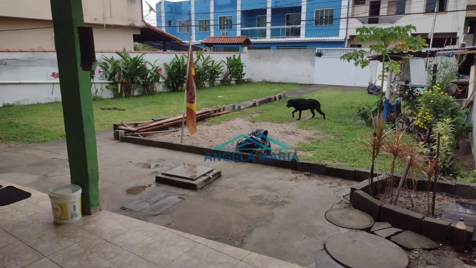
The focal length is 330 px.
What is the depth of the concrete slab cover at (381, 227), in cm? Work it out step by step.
Endpoints: (370, 231), (391, 225)
Physical span ≈ 28.2 cm
Apparent span = √((391 - 370)² + (231 - 225)²) = 22 px
Depth = focal length · physical span / apparent span = 330 · 28.2 / 22 = 423.0 cm
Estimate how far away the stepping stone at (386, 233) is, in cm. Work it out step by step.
Endpoints: (377, 235), (402, 229)
Physical span ≈ 31.0 cm
Apparent span = √((402 - 377)² + (235 - 229)²) = 26 px
Depth = focal length · physical span / apparent span = 330 · 31.0 / 26 = 393.5 cm
